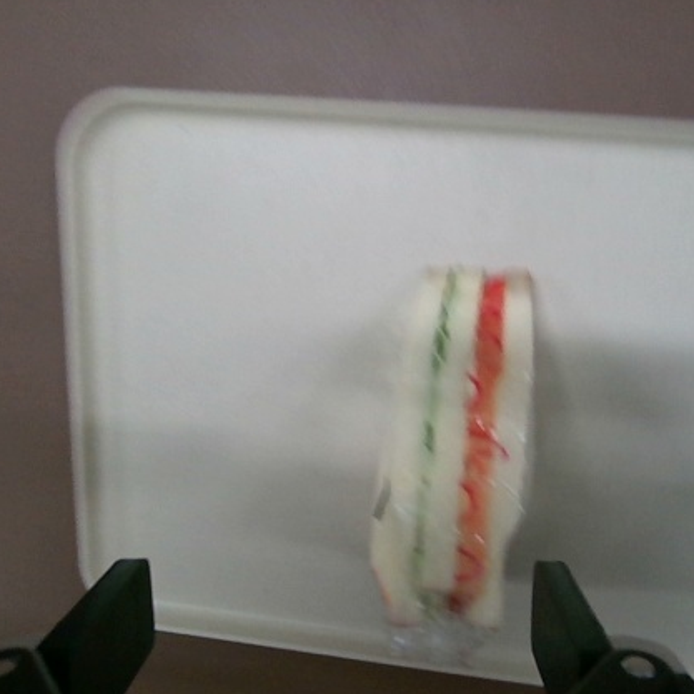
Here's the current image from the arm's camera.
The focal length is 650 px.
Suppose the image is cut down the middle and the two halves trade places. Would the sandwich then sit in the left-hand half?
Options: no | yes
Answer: yes
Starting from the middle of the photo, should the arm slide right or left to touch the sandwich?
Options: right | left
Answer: right
